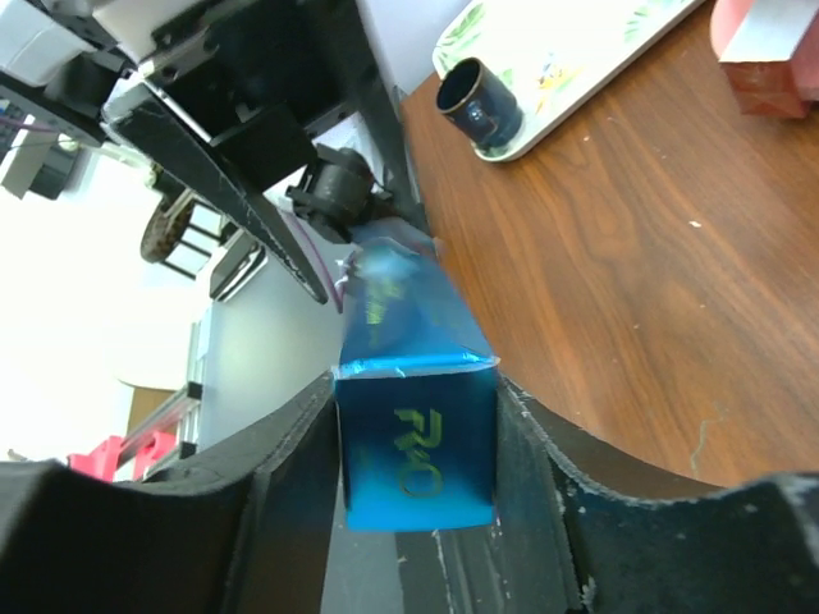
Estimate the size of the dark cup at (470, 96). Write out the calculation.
Physical size: about 9.7 cm
Endpoints: (447, 73), (512, 138)
Apparent size = sqrt((512 - 447)^2 + (138 - 73)^2) = 92 px
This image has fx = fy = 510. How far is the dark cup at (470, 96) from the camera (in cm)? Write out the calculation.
Distance from the camera = focal length * physical size / apparent size = 510 * 9.7 / 92 = 53.8 cm
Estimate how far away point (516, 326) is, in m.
0.455
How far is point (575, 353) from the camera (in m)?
0.405
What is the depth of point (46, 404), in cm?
207.6
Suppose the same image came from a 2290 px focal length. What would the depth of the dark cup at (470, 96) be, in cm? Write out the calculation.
Distance from the camera = focal length * physical size / apparent size = 2290 * 9.7 / 92 = 241.4 cm
